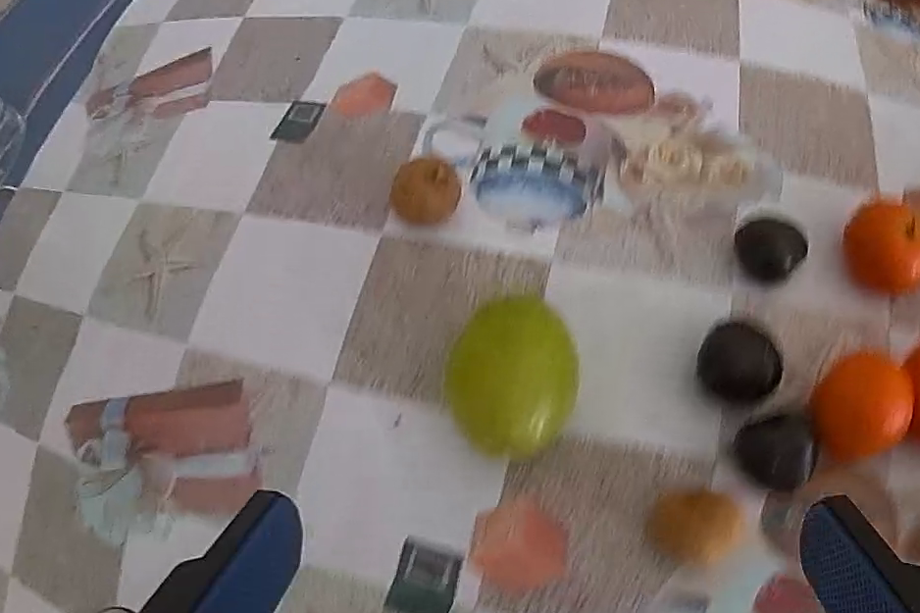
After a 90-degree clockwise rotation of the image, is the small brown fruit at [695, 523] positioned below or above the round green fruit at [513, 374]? below
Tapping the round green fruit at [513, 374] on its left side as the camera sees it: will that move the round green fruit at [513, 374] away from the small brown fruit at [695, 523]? no
